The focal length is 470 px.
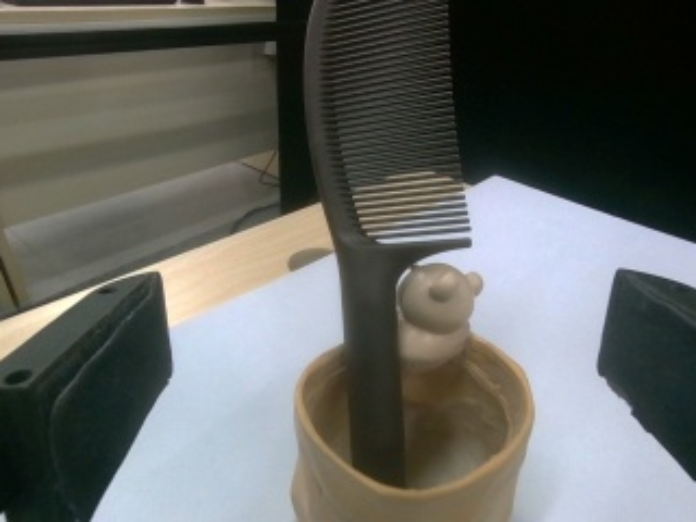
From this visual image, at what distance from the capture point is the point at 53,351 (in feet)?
0.210

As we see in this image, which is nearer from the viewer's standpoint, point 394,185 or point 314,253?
point 394,185

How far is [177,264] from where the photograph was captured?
1.221 ft

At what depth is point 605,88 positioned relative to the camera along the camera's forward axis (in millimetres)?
617

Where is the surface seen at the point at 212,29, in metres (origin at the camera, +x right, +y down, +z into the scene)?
(-0.281, -0.478, 0.964)

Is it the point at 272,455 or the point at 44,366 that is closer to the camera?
the point at 44,366

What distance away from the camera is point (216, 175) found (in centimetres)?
203.9

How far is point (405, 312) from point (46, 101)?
1.268 meters

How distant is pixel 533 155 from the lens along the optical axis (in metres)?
0.728

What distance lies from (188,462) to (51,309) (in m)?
0.179

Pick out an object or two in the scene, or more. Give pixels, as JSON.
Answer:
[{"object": "cup", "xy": [414, 451]}]

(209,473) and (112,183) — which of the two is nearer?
(209,473)

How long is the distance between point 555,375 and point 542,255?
13.6 cm

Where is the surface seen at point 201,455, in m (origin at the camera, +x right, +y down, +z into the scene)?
(-0.065, 0.086, 0.207)

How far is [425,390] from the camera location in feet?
0.608

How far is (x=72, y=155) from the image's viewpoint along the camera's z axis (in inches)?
47.39

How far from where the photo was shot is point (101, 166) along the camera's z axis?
4.158 ft

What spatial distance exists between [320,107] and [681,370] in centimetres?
11.6
